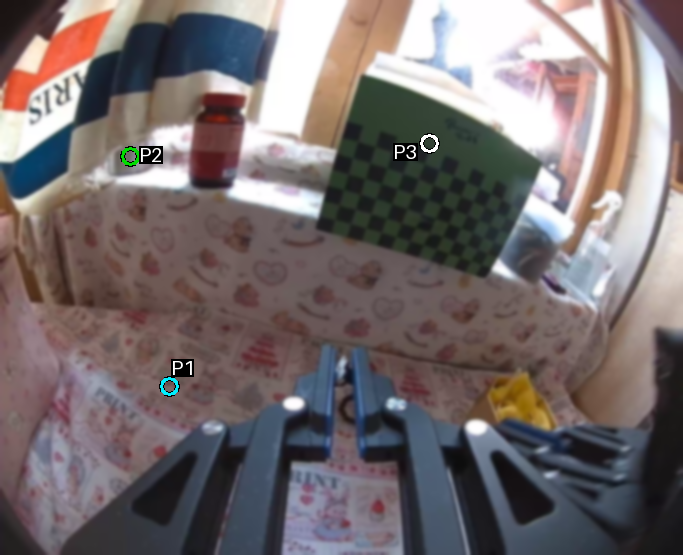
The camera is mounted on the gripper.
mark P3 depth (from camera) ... 166 millimeters
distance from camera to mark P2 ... 220 millimeters
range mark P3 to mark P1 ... 299 millimeters
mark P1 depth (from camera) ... 191 millimeters
